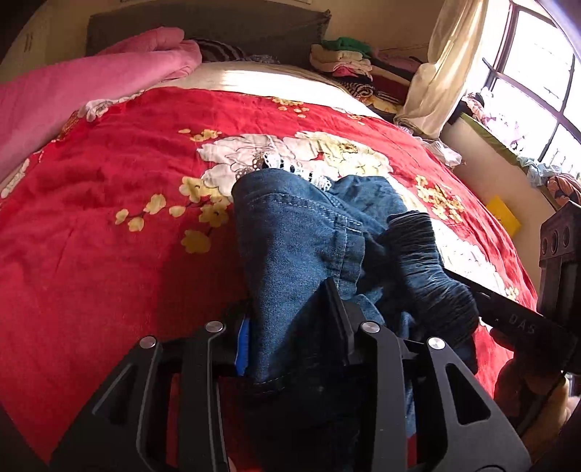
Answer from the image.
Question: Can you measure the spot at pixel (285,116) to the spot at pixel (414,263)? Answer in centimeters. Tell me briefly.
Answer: roughly 38.0 centimetres

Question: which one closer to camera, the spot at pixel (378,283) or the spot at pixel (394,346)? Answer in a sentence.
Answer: The spot at pixel (394,346) is nearer the lens.

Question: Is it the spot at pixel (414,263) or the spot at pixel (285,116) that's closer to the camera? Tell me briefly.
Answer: The spot at pixel (414,263), by the look of it.

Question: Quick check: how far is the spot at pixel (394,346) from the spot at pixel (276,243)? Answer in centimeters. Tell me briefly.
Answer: Around 7.3 centimetres, point to point.

